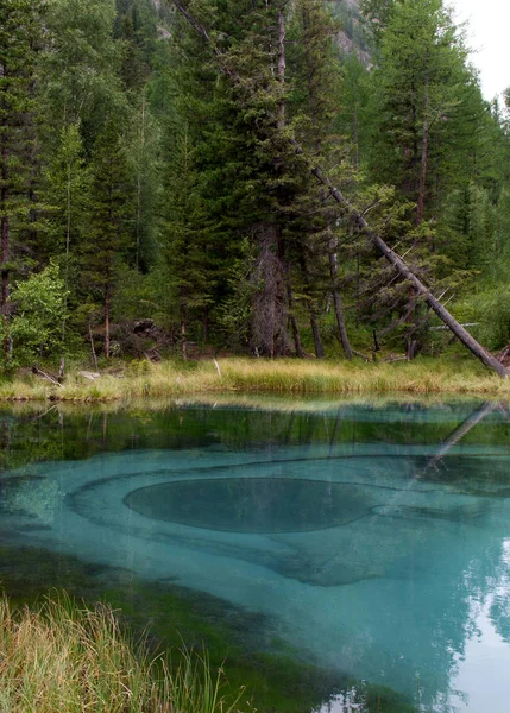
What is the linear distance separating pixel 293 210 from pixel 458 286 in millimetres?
6277

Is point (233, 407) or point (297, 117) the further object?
point (297, 117)

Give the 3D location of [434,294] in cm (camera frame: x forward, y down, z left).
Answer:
(2127, -209, -600)

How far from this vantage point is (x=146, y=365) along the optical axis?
20156 millimetres

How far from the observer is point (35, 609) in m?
4.69

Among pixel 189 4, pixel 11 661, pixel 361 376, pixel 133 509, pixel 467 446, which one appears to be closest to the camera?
pixel 11 661

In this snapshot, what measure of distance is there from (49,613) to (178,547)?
2.04 meters

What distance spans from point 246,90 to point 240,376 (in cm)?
966

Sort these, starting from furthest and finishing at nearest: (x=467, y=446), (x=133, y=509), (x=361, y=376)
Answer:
(x=361, y=376) > (x=467, y=446) > (x=133, y=509)

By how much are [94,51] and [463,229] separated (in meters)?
21.6

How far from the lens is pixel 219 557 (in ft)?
19.8

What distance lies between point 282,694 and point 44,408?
13.7 meters

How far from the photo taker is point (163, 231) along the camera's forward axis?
939 inches

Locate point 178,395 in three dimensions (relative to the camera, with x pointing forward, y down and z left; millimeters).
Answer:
(18453, 1121, 2208)

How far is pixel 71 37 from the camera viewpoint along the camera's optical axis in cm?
3347

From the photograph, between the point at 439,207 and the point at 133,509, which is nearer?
the point at 133,509

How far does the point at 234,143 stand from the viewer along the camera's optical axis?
73.6ft

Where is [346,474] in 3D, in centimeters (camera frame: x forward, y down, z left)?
(939, 175, -135)

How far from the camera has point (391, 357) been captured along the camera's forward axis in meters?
23.9

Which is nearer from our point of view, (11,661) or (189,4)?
(11,661)

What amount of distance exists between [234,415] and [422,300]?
8.59m

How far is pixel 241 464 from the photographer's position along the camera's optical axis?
10.0 m

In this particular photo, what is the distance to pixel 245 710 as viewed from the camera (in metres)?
3.56
